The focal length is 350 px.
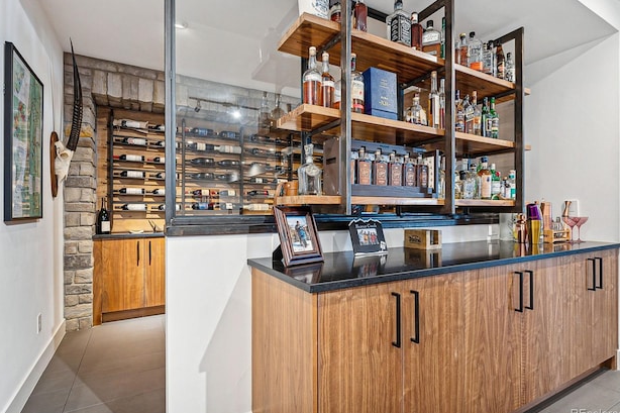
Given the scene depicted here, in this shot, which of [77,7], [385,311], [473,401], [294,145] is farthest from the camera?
[77,7]

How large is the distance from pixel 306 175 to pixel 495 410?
4.76 feet

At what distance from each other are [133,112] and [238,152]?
2.85m

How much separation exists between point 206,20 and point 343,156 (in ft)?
4.12

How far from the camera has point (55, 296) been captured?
2.94 metres

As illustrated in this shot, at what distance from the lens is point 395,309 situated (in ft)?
4.40

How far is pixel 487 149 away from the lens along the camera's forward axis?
95.3 inches

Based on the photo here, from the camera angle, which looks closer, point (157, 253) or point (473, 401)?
point (473, 401)

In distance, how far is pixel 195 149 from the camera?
6.31 ft

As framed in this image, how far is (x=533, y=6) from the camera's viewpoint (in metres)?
2.11

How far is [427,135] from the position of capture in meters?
2.01

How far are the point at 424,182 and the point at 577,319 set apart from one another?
1.24 m

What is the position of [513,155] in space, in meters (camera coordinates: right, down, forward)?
(1.66, -0.42, 2.84)

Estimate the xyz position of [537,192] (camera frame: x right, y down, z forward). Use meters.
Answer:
(1.90, -0.12, 2.89)

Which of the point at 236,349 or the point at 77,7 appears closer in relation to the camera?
the point at 236,349

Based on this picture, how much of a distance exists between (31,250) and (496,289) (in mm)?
2776

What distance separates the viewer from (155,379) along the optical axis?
92.3 inches

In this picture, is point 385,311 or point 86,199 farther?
point 86,199

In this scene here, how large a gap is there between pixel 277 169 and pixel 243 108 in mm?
396

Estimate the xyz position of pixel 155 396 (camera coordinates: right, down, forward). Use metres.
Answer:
(-0.94, 1.16, 2.13)

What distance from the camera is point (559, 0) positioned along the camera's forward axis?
6.71 feet

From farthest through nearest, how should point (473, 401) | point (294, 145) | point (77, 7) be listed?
1. point (77, 7)
2. point (294, 145)
3. point (473, 401)

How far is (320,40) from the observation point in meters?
1.73
